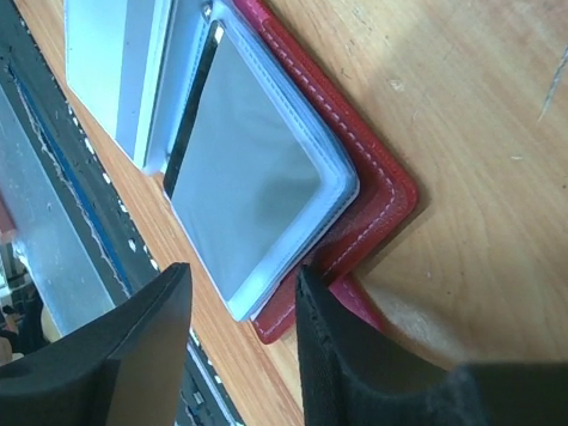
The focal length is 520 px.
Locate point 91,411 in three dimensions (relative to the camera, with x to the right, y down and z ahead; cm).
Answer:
(-2.4, 2.5, 6.3)

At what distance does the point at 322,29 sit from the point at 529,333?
79 mm

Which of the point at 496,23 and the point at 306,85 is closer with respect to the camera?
the point at 496,23

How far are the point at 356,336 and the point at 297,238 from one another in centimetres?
4.8

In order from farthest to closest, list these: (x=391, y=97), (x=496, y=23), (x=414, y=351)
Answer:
1. (x=414, y=351)
2. (x=391, y=97)
3. (x=496, y=23)

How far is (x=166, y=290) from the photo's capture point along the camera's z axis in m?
0.116

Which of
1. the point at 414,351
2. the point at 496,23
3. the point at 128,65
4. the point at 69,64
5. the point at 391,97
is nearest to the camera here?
the point at 496,23

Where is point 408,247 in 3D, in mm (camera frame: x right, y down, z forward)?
(29, 8, 123)

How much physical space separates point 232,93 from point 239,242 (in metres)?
0.048

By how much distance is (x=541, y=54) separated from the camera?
8.4cm

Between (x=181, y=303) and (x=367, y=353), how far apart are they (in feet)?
0.192

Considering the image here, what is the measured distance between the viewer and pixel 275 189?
0.449 ft

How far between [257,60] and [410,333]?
79 millimetres

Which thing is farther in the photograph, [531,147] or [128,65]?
[128,65]

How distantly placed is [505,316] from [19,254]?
0.784m

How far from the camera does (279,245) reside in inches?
5.68

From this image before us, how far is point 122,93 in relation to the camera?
184mm

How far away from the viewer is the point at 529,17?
0.273 feet

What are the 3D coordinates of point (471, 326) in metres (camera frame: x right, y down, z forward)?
(0.042, 0.025, 0.117)

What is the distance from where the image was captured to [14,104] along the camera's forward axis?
0.401 metres

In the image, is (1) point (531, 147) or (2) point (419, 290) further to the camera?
(2) point (419, 290)

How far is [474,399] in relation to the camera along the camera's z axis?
3.3cm

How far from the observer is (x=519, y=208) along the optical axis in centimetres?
9.7
